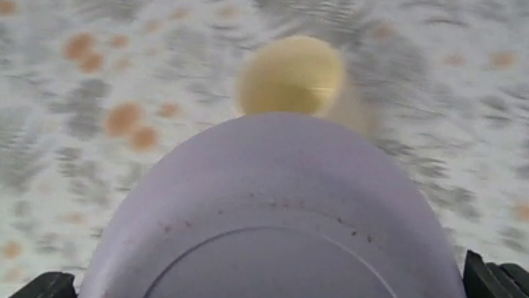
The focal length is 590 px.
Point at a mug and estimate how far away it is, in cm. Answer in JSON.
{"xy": [294, 76], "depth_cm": 50.6}
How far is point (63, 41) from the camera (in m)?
0.72
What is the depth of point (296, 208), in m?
0.08
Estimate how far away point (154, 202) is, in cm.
8.3
